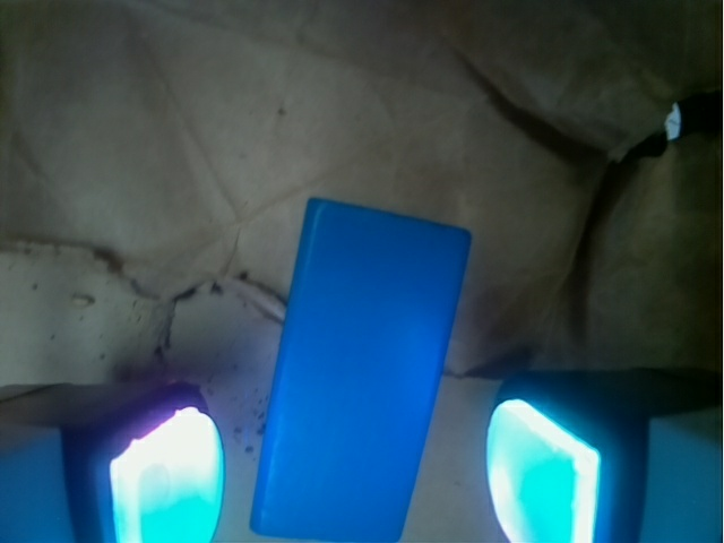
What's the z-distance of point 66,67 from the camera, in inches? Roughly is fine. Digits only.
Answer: 3
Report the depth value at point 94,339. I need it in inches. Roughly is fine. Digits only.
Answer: 3
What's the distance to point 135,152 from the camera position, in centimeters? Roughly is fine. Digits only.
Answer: 7
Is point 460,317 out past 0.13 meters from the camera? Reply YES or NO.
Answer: NO
